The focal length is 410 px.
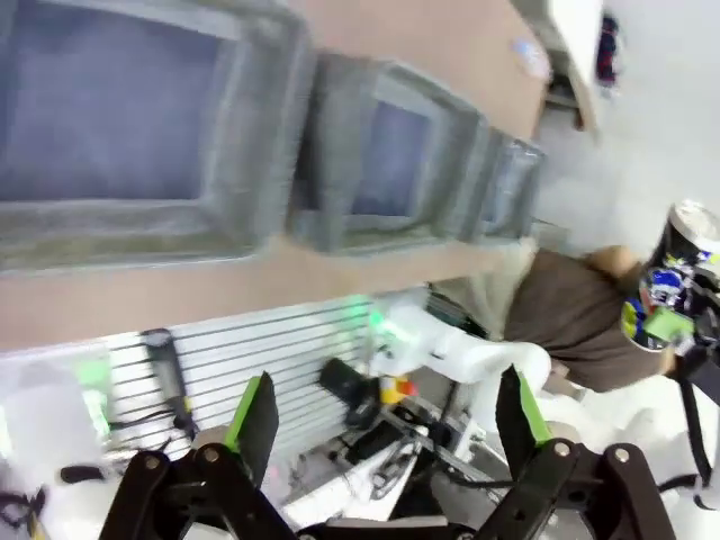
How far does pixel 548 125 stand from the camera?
3054mm

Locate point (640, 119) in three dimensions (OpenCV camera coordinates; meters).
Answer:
(2.188, -1.235, 2.527)

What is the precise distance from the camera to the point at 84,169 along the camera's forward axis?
10.48 inches

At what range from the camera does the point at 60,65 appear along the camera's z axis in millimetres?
213

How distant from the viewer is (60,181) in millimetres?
253

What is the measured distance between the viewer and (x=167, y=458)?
0.095m

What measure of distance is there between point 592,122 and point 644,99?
87.9 centimetres

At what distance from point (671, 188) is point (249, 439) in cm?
348.3

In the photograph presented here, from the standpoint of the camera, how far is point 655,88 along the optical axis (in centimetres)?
234.4

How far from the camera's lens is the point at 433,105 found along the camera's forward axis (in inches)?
22.26

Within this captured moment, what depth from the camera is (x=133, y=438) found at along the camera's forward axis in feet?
1.773

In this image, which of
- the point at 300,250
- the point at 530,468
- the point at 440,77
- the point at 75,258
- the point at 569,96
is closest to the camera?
the point at 530,468

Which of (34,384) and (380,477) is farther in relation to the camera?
(380,477)

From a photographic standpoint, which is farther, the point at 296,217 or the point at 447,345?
the point at 447,345

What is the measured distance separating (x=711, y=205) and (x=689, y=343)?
3.258m

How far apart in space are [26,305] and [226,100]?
0.850 ft

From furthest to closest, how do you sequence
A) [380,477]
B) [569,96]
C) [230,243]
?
[569,96] > [380,477] > [230,243]

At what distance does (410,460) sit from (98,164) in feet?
4.023

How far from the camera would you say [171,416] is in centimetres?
58.1

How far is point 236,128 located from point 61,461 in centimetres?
38.2

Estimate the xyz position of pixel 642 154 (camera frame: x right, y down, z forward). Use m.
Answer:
(2.207, -0.959, 2.591)

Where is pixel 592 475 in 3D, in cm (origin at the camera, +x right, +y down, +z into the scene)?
(5.9, 5.2, 8.5)

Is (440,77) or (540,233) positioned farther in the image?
(540,233)
